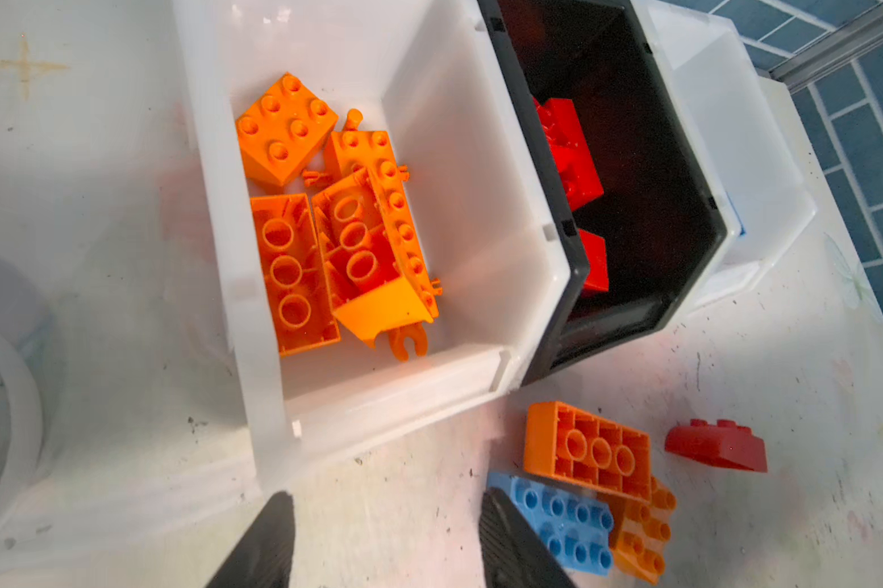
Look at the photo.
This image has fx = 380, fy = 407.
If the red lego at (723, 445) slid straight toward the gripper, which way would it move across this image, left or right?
Left

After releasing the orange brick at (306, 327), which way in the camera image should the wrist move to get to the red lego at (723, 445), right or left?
Right

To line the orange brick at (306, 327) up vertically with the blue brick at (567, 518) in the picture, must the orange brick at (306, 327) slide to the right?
Yes

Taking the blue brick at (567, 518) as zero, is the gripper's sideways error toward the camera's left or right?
Left

